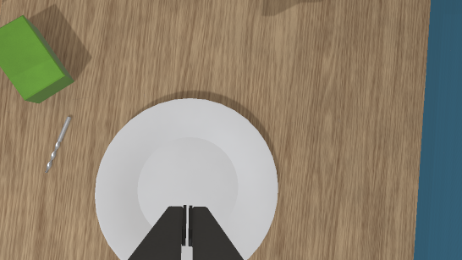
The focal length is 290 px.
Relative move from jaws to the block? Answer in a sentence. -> That's 6.6 inches to the left, 1.8 inches up and 8.2 inches forward.
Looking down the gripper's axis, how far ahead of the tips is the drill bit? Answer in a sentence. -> The drill bit is 9.0 inches ahead.
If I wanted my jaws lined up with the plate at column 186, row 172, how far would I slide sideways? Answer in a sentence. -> It comes to 0.2 inches to the left.
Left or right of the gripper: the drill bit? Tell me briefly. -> Left.
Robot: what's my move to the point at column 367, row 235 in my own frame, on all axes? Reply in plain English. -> Approximately 9.9 inches to the right, 8.0 inches down and 10.4 inches forward.
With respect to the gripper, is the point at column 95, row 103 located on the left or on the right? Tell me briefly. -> Left.
